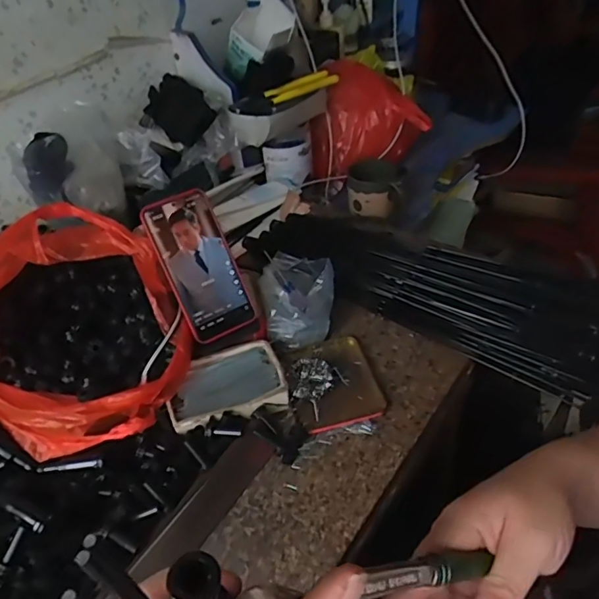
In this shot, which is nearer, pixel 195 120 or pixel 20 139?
pixel 20 139

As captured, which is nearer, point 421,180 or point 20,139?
point 20,139

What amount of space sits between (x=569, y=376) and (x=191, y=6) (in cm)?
83.0

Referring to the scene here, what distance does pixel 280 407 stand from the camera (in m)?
0.564

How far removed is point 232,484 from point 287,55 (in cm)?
78.4

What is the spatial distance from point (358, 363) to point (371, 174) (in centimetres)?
38.6

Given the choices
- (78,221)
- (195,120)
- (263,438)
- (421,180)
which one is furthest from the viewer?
(421,180)

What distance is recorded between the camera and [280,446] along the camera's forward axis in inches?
20.76

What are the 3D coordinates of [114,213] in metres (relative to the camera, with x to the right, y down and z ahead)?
(-0.275, -0.128, 0.758)

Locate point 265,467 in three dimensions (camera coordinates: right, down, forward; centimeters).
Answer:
(-3.5, 17.2, 52.2)

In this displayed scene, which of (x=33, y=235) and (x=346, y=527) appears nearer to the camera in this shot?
(x=346, y=527)

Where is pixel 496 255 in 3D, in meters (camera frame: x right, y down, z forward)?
(0.627, -0.141, 1.619)

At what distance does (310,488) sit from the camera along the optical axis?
50.0 cm

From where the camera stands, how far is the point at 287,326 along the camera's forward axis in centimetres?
62.2

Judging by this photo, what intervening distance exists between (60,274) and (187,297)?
18.1 cm

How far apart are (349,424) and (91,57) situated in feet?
2.222

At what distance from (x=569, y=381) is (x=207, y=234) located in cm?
43.7

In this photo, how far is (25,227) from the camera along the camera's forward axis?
54.4 cm

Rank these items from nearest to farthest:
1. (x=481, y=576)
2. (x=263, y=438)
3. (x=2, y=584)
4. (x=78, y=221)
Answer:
(x=481, y=576) → (x=2, y=584) → (x=263, y=438) → (x=78, y=221)

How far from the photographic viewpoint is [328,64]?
3.147 feet

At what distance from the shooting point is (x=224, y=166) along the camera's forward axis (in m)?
0.967

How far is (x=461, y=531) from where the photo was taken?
0.854 feet

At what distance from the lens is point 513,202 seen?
1.499 meters
